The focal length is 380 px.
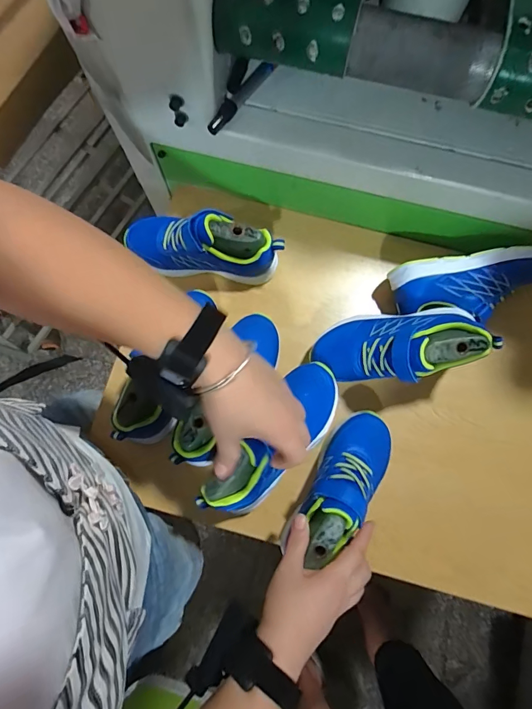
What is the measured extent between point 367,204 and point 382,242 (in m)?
0.072

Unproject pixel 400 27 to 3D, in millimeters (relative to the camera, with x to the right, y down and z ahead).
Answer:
(128, -313, 366)

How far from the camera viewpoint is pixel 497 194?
1.517ft

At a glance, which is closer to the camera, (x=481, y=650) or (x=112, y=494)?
(x=112, y=494)

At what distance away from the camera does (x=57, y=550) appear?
205mm

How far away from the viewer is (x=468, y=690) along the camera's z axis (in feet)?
3.571

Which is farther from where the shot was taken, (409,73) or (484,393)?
(484,393)

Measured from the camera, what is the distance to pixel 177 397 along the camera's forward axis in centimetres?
34.8

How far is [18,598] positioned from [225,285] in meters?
0.456

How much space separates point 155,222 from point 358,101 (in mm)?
308

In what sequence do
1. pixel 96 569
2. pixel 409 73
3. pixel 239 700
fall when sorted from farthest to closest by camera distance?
pixel 409 73 > pixel 239 700 > pixel 96 569

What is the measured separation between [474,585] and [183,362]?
18.24 inches

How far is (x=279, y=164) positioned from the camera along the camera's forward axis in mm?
506

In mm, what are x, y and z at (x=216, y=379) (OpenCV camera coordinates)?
(-41, 21, 317)

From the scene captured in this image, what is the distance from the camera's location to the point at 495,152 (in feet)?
1.554

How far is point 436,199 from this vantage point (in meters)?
0.494

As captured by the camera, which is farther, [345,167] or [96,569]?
[345,167]

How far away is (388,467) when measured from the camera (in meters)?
0.509

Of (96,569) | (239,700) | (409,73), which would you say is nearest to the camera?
(96,569)

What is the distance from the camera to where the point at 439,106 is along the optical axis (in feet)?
1.583

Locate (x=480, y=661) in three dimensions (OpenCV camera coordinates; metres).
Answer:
(0.625, 0.897, 1.118)

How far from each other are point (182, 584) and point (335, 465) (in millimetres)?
261

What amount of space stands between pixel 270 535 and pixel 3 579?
0.379 m
